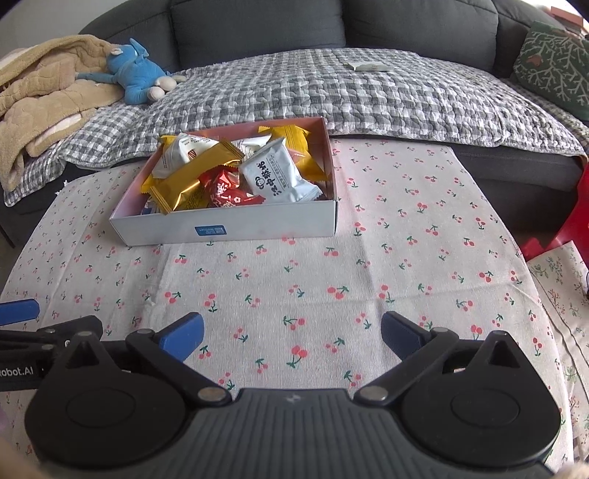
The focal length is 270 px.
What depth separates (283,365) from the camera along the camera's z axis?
7.75 inches

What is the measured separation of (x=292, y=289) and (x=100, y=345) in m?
0.18

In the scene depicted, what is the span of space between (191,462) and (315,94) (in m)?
0.46

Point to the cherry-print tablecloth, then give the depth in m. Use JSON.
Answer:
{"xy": [405, 240], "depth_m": 0.265}

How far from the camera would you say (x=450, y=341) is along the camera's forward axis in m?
0.08

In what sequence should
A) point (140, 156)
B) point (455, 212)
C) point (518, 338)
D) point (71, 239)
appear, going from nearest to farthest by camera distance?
point (518, 338) < point (455, 212) < point (71, 239) < point (140, 156)

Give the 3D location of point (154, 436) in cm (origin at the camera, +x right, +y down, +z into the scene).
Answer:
(-2.6, 3.6, 3.9)

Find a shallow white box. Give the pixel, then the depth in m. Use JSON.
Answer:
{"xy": [258, 228], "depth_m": 0.269}

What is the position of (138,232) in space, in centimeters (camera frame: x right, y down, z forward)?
(-17.5, -2.0, 27.8)

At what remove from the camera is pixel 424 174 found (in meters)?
0.33

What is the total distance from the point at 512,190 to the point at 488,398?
633 mm

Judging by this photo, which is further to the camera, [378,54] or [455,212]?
[378,54]

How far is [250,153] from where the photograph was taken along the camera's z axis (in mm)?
324

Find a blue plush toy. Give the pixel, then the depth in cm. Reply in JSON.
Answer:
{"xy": [140, 77], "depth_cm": 58.4}

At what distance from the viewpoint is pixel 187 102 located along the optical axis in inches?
17.70

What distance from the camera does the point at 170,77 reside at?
0.59 metres

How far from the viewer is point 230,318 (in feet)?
0.75

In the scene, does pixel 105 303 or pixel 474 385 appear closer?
pixel 474 385

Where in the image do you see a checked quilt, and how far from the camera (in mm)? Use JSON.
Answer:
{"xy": [331, 88], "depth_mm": 393}

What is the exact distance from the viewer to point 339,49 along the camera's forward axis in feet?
2.15

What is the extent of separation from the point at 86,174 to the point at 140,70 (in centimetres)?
36.7
